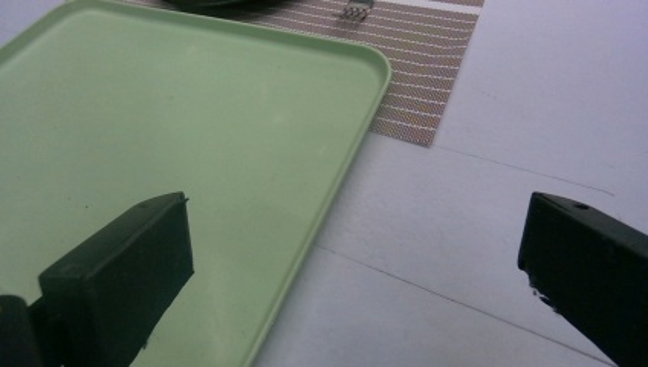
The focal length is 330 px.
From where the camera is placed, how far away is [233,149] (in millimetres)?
236

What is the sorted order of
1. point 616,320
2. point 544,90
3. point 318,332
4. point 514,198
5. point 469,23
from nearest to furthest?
point 616,320 → point 318,332 → point 514,198 → point 544,90 → point 469,23

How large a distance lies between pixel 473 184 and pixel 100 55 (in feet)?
1.152

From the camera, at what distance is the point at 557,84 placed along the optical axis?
0.760 feet

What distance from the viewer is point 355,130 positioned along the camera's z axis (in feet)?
0.753

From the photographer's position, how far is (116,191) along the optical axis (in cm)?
22.9

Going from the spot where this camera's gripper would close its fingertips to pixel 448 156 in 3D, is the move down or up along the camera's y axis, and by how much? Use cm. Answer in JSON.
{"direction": "up", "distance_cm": 2.3}

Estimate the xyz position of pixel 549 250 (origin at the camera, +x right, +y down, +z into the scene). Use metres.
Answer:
(0.056, 0.017, 0.082)

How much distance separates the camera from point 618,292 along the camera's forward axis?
0.066 meters

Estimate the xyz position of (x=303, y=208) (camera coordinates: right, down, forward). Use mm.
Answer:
(-12, 16, 203)

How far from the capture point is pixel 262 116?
0.248 m

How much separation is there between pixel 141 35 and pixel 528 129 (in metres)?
0.351

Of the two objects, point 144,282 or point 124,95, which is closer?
point 144,282

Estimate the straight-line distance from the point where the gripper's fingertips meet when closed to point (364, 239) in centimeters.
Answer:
8.4

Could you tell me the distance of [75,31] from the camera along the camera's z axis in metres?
0.348

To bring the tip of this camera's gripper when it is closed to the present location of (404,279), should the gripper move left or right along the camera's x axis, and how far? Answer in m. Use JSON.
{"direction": "right", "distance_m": 0.034}

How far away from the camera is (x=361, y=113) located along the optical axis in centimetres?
23.7

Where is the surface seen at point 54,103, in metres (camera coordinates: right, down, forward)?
(-0.237, -0.070, 0.290)

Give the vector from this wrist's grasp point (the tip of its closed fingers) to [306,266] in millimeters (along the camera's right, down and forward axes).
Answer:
(-18, 41, 75)

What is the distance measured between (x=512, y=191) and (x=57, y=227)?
0.956 ft

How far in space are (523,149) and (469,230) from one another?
0.069 meters

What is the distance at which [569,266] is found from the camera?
0.077 m

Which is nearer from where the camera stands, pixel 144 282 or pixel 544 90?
pixel 144 282

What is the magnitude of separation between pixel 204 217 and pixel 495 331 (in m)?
0.173

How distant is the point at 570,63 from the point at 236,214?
0.852 feet

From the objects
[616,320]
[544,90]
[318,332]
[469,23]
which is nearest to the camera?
[616,320]

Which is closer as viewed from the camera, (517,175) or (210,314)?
(210,314)
